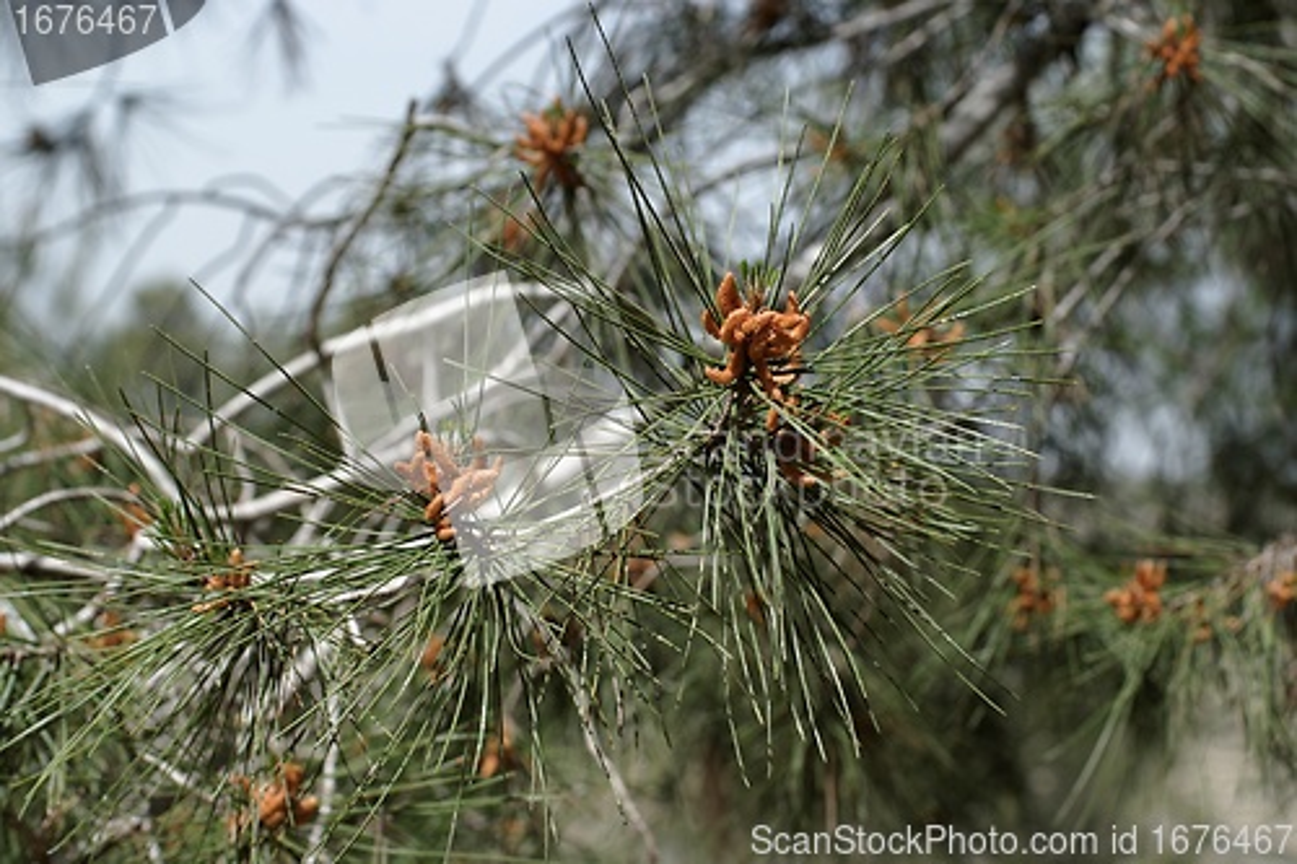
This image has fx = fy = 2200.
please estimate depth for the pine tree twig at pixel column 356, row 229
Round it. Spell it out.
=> seventy-three centimetres
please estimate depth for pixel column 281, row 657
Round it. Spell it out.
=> fifty-seven centimetres
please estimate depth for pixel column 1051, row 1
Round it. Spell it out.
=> ninety-four centimetres
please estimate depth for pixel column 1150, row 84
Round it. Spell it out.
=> eighty-one centimetres
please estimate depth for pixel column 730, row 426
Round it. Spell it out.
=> fifty-five centimetres
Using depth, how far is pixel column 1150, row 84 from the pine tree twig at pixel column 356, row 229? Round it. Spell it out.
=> thirty centimetres
